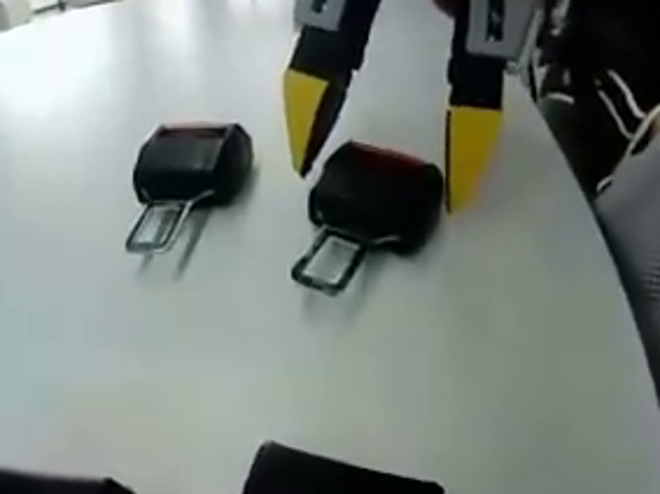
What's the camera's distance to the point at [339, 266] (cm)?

19.2

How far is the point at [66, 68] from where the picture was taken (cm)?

37.5

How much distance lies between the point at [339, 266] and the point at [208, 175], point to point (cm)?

7.0

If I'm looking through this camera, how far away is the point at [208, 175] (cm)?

20.9

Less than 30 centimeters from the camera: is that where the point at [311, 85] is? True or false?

True

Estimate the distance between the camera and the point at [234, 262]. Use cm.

19.4

